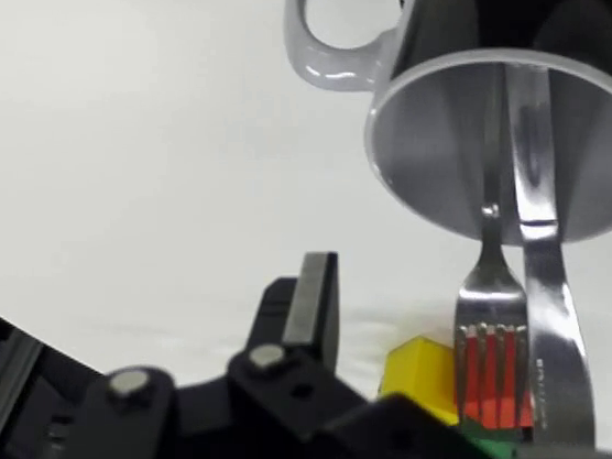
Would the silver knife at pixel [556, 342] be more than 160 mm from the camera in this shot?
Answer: Yes.
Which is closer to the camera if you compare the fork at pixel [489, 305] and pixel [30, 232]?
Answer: The fork at pixel [489, 305].
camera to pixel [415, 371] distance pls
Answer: About 552 mm.
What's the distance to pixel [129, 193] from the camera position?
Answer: About 485 mm.
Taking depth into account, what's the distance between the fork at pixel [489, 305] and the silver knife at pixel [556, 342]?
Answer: About 26 mm.
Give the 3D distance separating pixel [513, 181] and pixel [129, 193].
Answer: About 301 mm.
